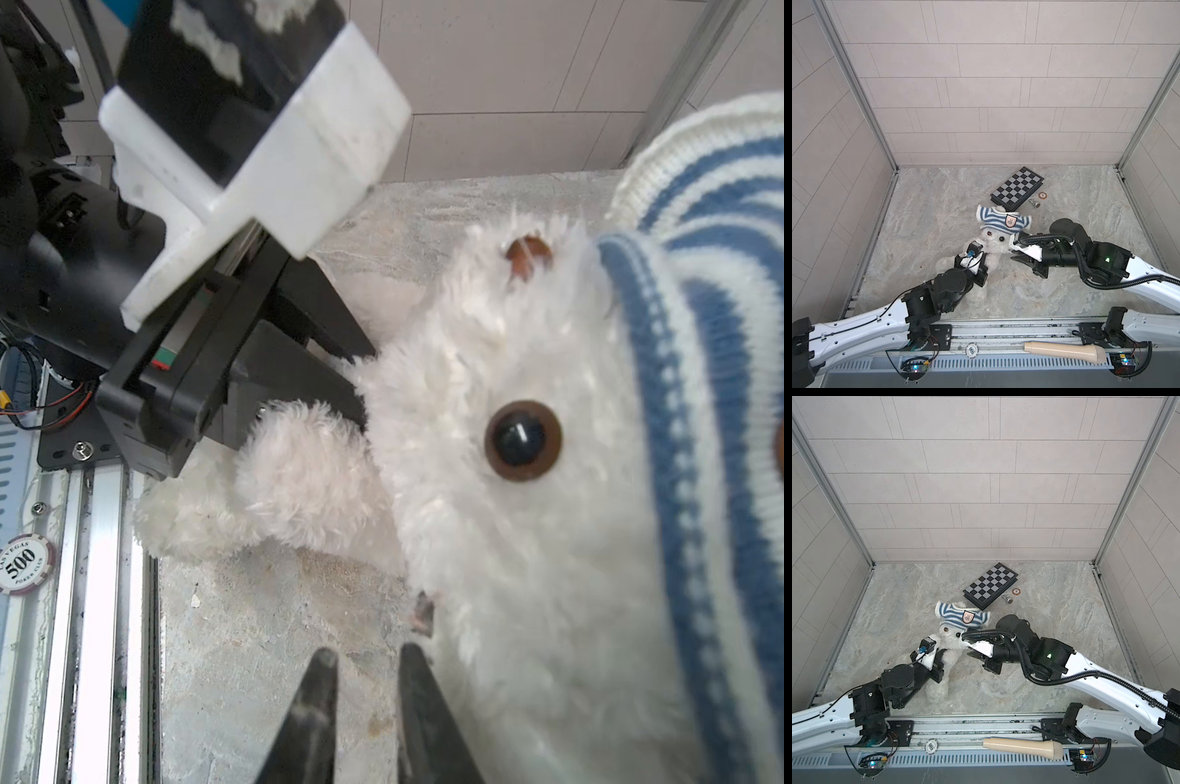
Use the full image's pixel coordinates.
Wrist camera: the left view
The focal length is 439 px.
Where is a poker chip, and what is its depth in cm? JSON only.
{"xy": [21, 564], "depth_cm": 31.6}
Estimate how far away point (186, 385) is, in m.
0.125
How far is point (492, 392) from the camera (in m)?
0.090
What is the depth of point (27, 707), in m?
0.282
